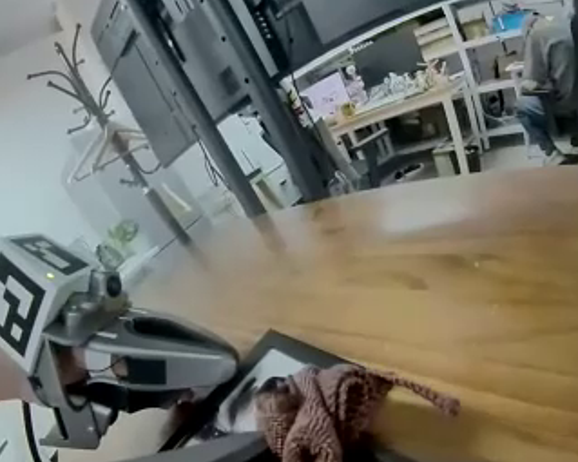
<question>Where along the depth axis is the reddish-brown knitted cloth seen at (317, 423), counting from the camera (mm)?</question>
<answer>Around 76 millimetres.</answer>
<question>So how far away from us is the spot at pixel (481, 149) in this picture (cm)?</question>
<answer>Approximately 231.3 centimetres.</answer>
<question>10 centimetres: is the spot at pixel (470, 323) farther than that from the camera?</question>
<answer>Yep.</answer>
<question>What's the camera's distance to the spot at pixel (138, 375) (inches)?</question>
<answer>Depth: 6.2 inches.</answer>
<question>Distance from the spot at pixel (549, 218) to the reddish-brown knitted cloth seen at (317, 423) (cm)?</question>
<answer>Around 26.4 centimetres, point to point.</answer>
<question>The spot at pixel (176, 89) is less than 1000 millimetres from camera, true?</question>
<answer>Yep.</answer>
